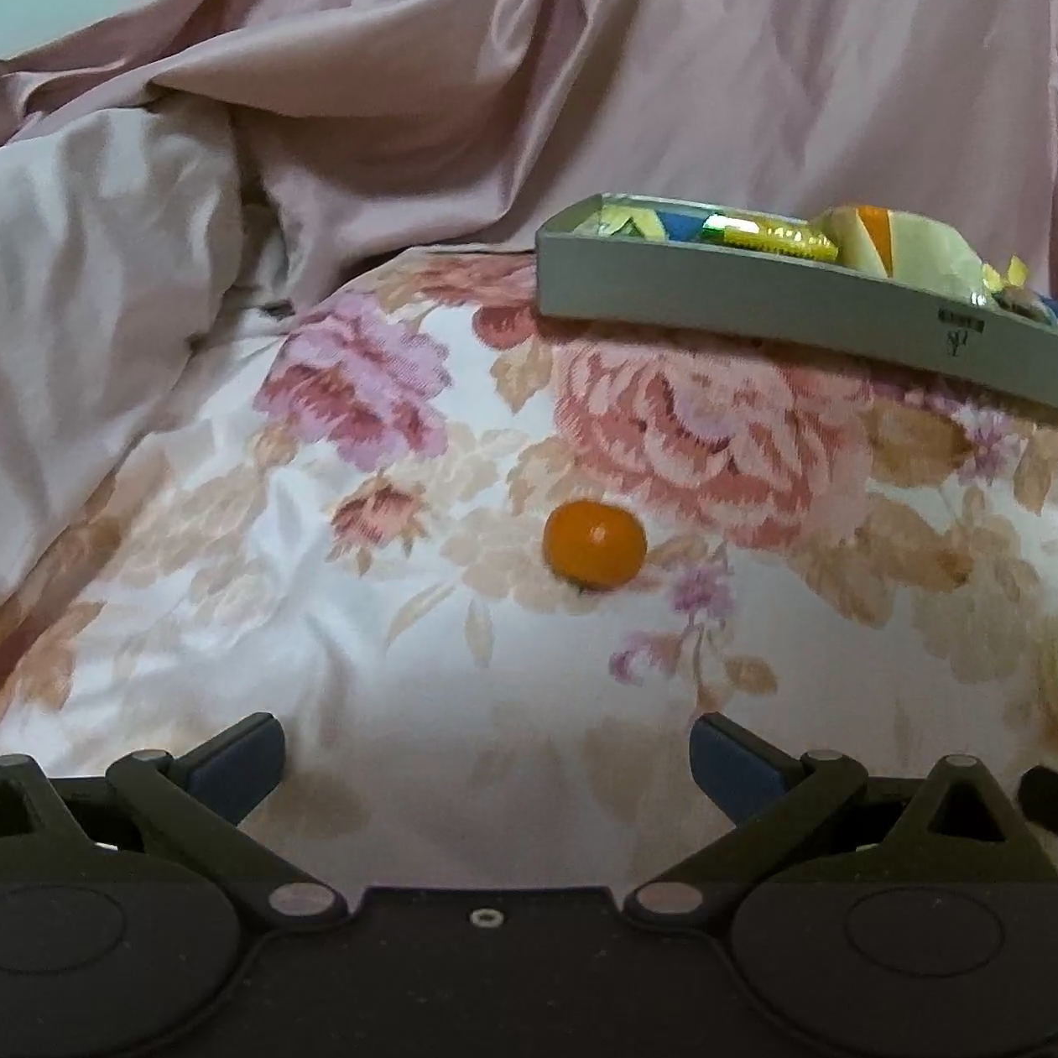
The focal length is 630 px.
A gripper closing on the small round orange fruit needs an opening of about 3.8cm.
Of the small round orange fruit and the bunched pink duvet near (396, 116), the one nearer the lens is the small round orange fruit.
